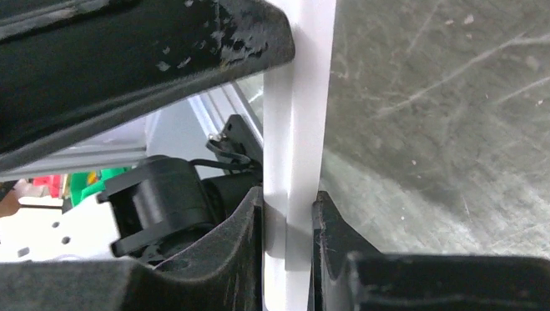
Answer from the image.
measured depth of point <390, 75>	0.267 m
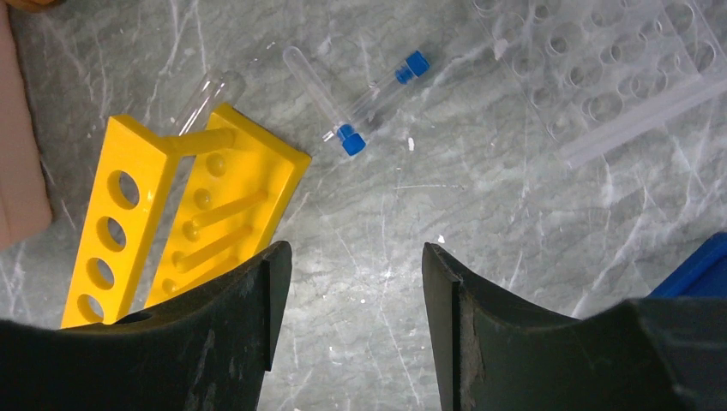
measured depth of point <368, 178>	0.255 m
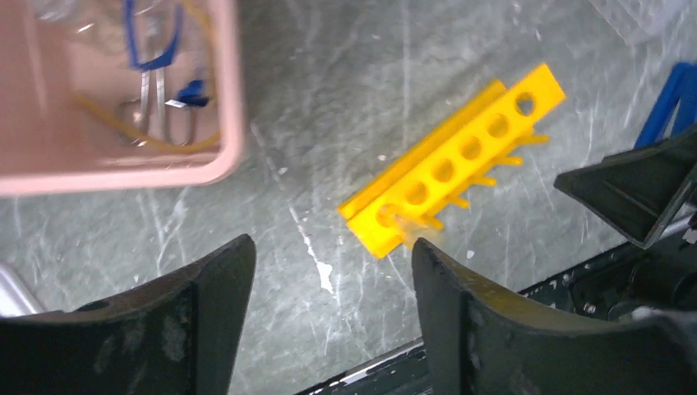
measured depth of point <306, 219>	0.406 m
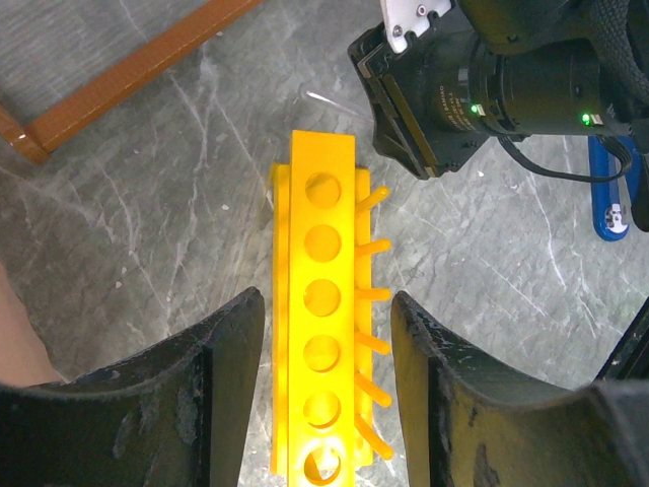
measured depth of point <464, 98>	0.220 m
